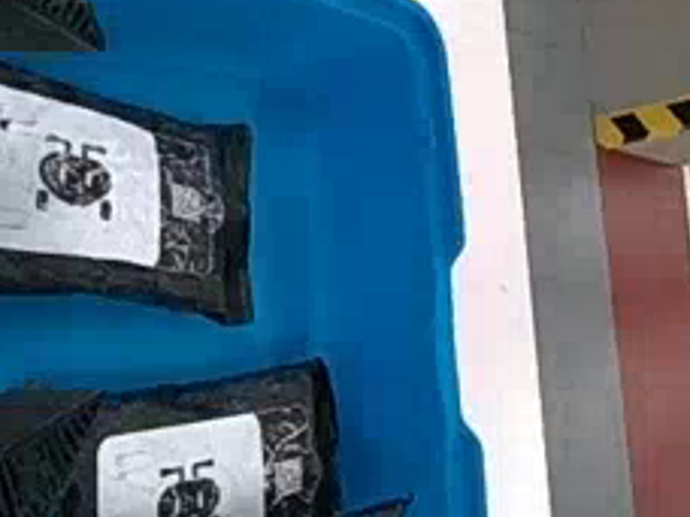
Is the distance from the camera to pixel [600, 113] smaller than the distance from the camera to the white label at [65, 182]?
no

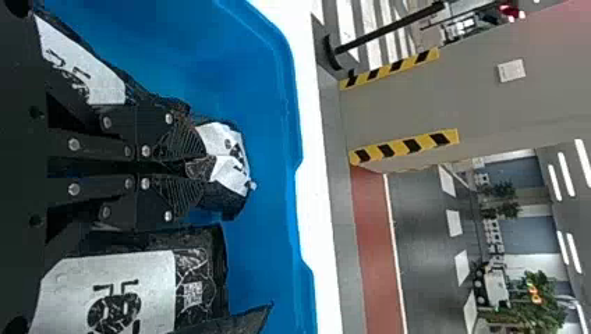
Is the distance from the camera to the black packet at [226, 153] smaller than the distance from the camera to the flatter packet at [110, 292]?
no

